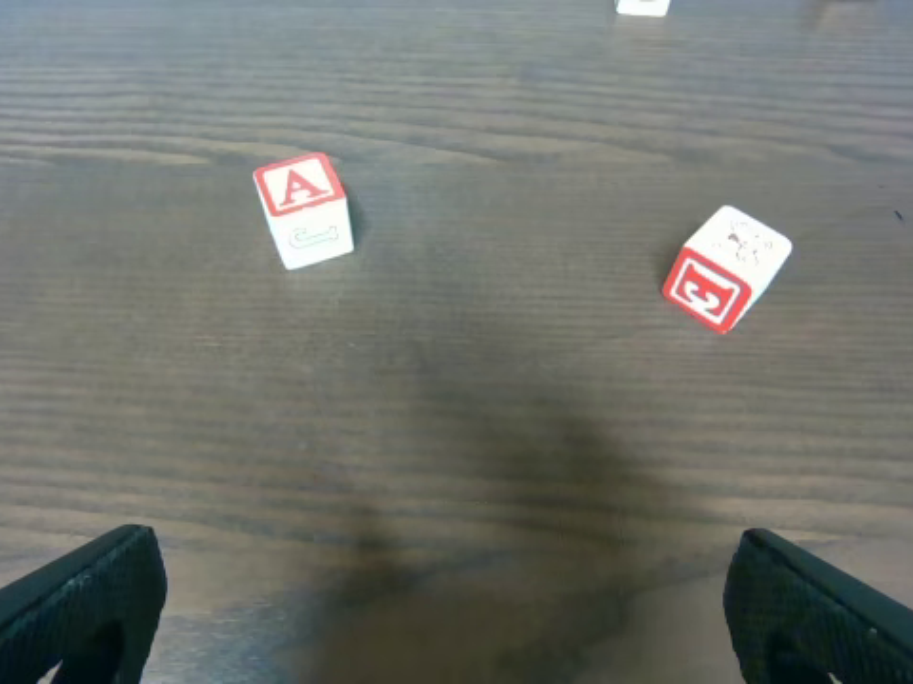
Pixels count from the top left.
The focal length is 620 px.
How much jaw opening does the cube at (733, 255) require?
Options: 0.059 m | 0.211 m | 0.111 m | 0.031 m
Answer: 0.031 m
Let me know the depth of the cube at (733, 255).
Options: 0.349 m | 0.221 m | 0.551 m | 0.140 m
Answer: 0.221 m
